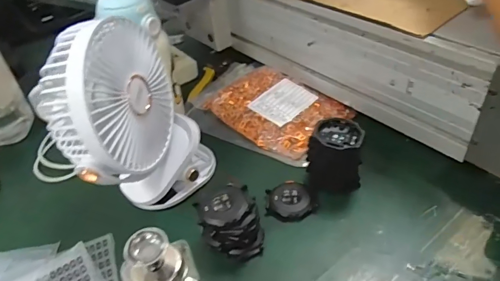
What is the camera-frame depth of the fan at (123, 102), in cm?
38.8
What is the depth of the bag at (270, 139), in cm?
53.9
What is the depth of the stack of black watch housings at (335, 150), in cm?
42.7
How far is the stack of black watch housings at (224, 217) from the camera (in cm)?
38.3
